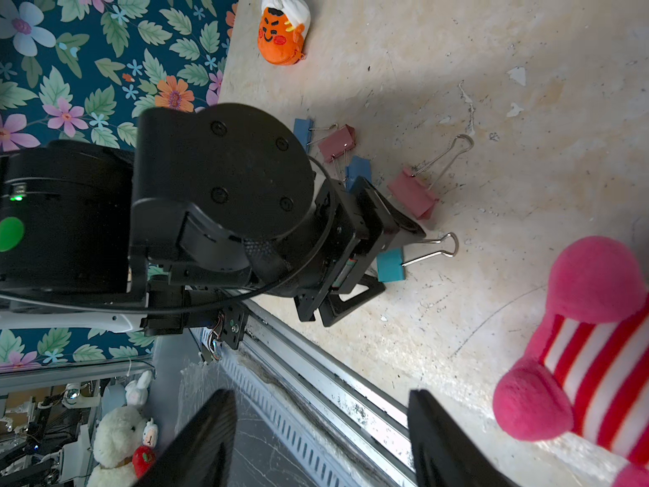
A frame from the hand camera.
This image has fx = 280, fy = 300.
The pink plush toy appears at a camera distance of 5.4 in.
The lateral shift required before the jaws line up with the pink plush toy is 5.5 in right.
